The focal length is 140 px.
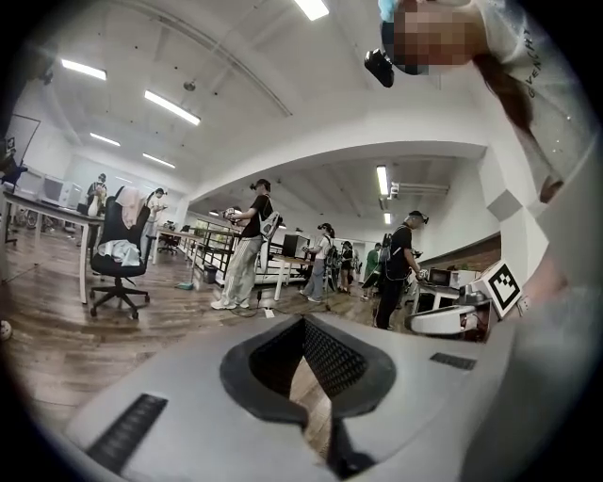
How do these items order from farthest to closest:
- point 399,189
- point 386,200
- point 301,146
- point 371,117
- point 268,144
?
point 386,200, point 399,189, point 268,144, point 301,146, point 371,117

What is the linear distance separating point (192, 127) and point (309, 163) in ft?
13.432

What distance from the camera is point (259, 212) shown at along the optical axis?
71.18 inches

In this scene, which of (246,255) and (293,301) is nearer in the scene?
(246,255)

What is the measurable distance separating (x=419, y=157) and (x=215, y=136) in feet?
17.382

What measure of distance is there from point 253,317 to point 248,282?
47.5 centimetres

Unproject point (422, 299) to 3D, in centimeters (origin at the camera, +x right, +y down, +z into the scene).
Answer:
(253.4, 122.5, 233.6)

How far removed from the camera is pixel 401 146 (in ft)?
3.894

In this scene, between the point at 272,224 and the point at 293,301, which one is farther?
the point at 293,301

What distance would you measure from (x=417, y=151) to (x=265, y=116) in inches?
125.75

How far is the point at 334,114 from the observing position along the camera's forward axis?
1.704 meters

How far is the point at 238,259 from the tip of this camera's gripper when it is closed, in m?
1.814

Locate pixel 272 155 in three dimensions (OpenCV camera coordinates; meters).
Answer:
(-0.518, -1.539, 2.295)

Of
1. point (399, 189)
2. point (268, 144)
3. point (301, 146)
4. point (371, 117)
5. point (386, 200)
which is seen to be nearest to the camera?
point (371, 117)

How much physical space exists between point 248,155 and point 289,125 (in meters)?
1.198

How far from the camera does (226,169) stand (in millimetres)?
3479

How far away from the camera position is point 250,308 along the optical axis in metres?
1.824

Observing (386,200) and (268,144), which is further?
(386,200)

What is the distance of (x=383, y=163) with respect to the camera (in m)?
2.657

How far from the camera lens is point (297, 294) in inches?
121.81

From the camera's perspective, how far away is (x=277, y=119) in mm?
2600

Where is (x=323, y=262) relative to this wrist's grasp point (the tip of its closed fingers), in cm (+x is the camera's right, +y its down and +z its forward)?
(42.1, 35.2, 264.5)

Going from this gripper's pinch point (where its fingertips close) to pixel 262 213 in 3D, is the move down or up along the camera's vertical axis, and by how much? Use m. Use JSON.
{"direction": "up", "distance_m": 0.428}

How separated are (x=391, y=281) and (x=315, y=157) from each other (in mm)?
1941

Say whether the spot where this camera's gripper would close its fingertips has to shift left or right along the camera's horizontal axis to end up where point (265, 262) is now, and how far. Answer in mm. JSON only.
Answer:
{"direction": "left", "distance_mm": 479}

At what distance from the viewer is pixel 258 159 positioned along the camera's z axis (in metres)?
2.549

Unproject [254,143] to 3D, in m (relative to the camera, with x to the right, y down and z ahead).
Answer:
(-1.089, -2.287, 2.841)
